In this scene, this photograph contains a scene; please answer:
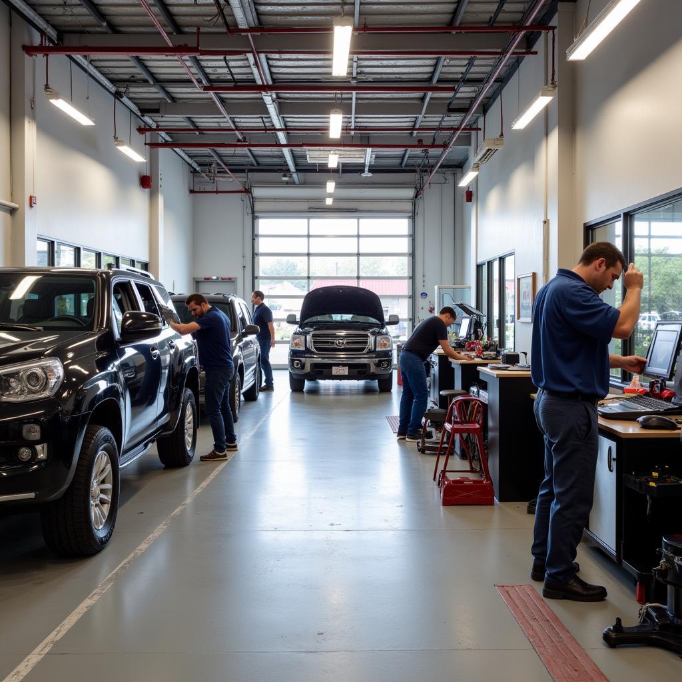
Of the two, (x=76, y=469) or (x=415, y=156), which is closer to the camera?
(x=76, y=469)

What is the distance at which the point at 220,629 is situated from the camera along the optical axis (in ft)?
10.3

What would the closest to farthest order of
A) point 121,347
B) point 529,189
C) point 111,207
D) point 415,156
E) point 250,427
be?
point 121,347 → point 250,427 → point 529,189 → point 111,207 → point 415,156

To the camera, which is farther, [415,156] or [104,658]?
[415,156]

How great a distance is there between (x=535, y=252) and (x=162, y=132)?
347 inches

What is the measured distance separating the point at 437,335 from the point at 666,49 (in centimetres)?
357

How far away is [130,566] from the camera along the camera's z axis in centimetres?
396

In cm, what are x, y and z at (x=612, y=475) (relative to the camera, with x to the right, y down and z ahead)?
(149, 74, 370)

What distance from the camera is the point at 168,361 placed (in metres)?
5.71

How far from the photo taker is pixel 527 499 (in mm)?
5445

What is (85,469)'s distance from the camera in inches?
151

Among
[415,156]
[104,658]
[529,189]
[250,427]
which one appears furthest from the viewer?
[415,156]

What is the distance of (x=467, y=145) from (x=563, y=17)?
6612 millimetres

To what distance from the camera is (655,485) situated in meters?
3.24

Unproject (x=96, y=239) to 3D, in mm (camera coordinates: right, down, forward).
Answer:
(-4557, -1896, 12602)

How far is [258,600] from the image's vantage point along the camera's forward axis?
3.49 metres

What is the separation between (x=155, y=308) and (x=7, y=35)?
6.06 meters

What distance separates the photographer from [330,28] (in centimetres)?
962

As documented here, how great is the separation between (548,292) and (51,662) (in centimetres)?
289

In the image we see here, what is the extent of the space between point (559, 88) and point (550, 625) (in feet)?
26.3

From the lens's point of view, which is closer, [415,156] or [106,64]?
[106,64]

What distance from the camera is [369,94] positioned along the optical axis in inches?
509

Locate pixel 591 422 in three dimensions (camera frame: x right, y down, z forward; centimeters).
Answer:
(127, 41, 342)
